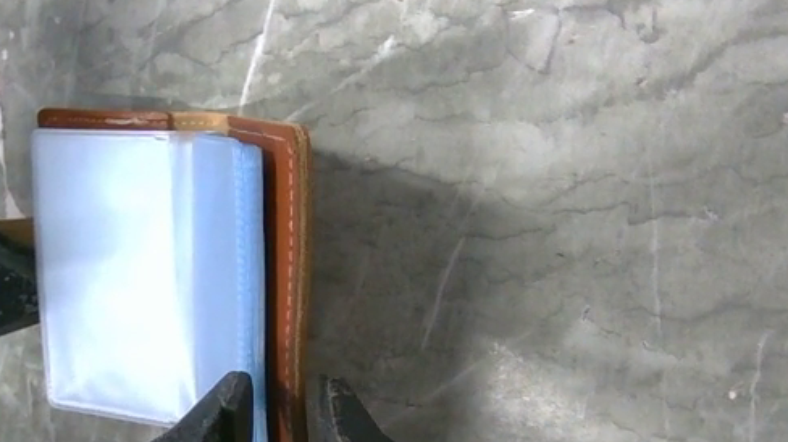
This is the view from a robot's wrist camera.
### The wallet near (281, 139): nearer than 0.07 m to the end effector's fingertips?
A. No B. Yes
B

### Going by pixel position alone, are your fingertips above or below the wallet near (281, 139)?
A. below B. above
A

